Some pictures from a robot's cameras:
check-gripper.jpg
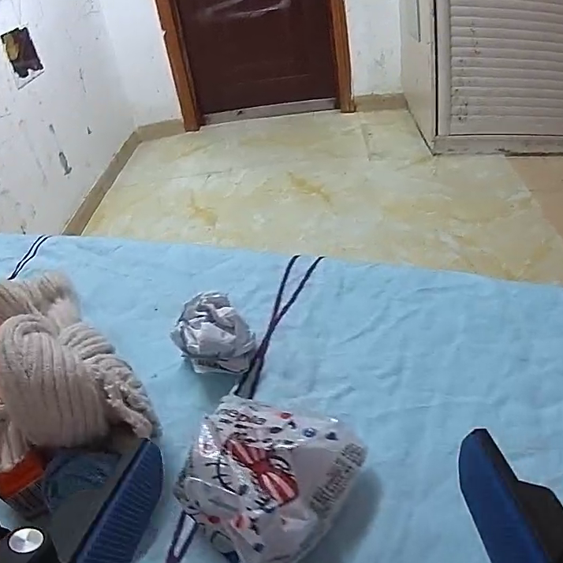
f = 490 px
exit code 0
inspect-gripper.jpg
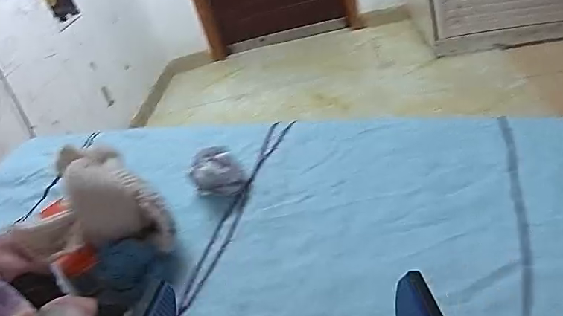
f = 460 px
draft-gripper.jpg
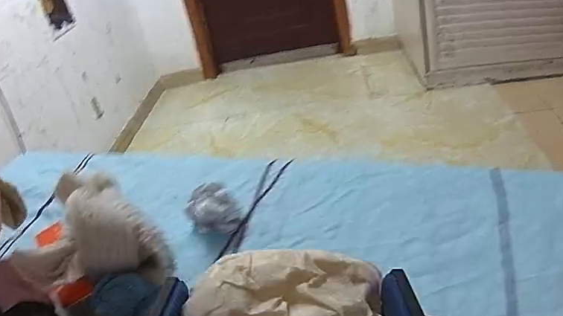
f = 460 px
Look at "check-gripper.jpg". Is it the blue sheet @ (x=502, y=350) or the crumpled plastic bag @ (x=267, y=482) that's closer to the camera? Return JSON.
{"answer": "crumpled plastic bag"}
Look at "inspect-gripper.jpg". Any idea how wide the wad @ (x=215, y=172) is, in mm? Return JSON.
{"answer_mm": 33}
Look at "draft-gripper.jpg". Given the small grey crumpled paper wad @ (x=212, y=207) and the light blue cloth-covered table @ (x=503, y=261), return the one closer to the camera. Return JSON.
{"answer": "light blue cloth-covered table"}
